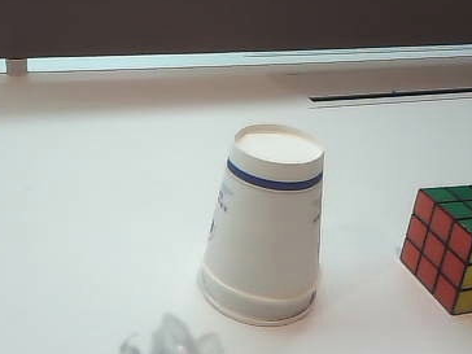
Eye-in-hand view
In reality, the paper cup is 0.061 m wide.
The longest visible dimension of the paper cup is 0.115 m.
